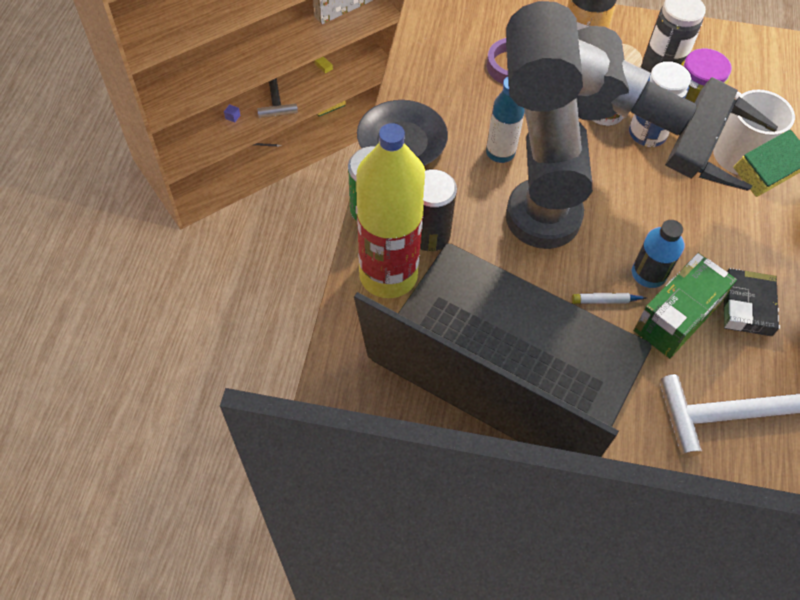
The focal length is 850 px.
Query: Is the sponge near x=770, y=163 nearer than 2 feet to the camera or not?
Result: no
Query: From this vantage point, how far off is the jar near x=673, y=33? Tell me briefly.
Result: Roughly 4.6 feet.
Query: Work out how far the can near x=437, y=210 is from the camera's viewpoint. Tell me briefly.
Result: 4.0 feet or so.
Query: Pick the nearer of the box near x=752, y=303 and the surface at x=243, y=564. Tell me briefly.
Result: The box near x=752, y=303 is closer to the camera.
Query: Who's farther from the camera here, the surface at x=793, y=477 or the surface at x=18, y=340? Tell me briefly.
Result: I think the surface at x=18, y=340.
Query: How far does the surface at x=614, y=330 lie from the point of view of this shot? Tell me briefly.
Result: The surface at x=614, y=330 sits about 4.0 feet away.
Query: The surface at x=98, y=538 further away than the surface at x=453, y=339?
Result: yes
